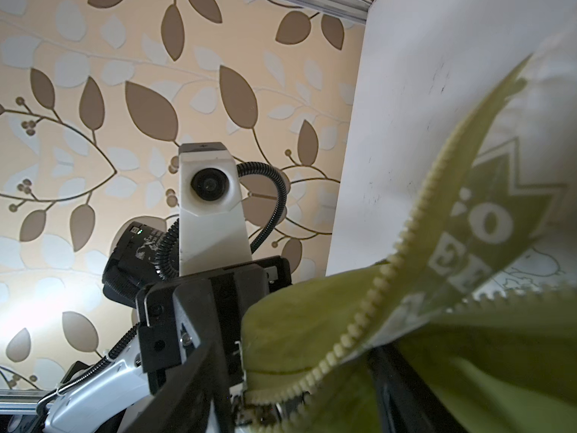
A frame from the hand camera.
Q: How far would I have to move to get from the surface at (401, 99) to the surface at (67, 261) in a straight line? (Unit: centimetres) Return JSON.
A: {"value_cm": 79.8}
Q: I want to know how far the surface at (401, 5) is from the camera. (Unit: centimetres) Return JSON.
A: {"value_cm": 42.5}
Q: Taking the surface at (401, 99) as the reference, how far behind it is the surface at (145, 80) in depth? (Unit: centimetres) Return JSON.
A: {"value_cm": 20.9}
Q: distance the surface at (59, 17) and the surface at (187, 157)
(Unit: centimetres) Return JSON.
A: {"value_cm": 70.3}
